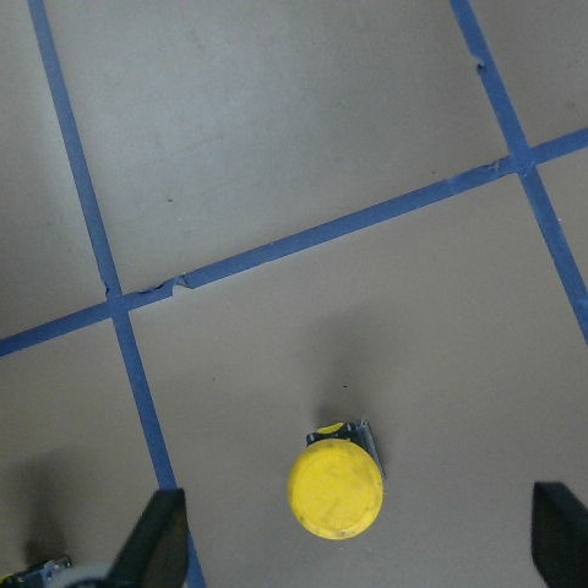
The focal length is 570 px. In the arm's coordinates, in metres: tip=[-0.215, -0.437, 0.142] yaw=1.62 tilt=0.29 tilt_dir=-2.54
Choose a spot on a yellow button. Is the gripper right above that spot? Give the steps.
Yellow button: at (333, 486)
Going straight down, the gripper lands at: (371, 466)
Offset right in the image ~ -0.015 m
Offset up in the image ~ -0.008 m
Image right, in the arm's axes = (cos(yaw), sin(yaw)) = (cos(1.62), sin(1.62)) = (-0.049, 0.999)
Image up, in the arm's axes = (-sin(yaw), cos(yaw)) = (-0.999, -0.049)
Move = offset right * image right + offset up * image up = -0.015 * (-0.049, 0.999) + (-0.008) * (-0.999, -0.049) = (0.009, -0.015) m
Target = tip + move = (-0.215, -0.437) + (0.009, -0.015) = (-0.206, -0.452) m
Distance to move = sqrt(0.009**2 + (-0.015)**2) = 0.017 m
Lined up (within 0.02 m)? 0.017 < 0.02, so yes
